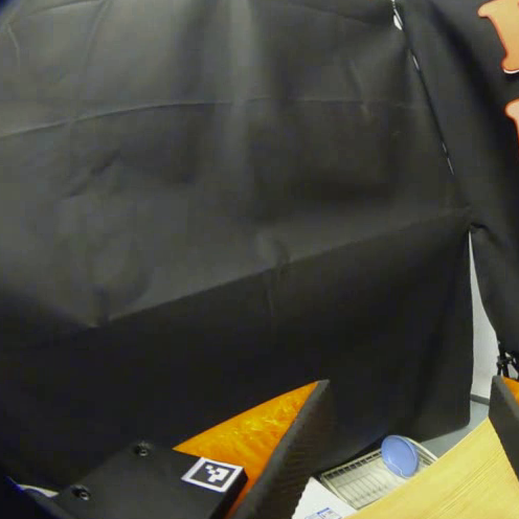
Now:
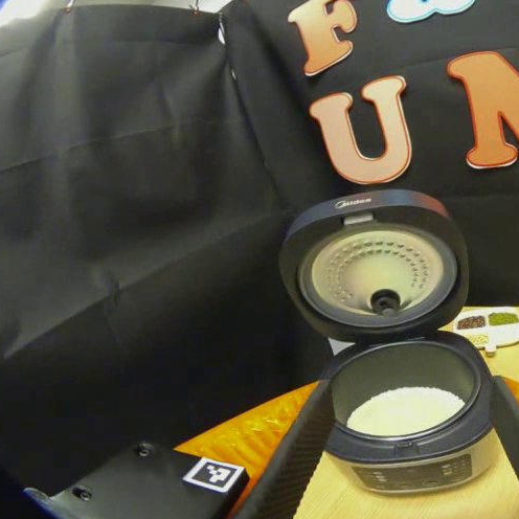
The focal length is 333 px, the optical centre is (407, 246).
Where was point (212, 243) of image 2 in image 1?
[393, 231]
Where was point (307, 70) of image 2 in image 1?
[505, 67]
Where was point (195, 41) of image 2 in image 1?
[371, 21]
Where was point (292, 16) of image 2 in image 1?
[483, 10]
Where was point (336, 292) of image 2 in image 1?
out of view
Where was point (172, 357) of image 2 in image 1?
[320, 347]
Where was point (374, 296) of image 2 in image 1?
out of view
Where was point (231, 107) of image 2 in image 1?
[417, 94]
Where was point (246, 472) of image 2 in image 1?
on the gripper
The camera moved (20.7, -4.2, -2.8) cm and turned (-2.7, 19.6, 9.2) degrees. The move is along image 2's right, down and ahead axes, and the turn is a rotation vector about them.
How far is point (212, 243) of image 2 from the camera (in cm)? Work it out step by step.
Match in image 1: (393, 231)
Lens distortion: too large to triangulate
Depth ≈ 79.8 cm
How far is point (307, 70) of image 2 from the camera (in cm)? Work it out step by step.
Match in image 1: (505, 67)
Lens distortion: too large to triangulate
Depth ≈ 85.2 cm
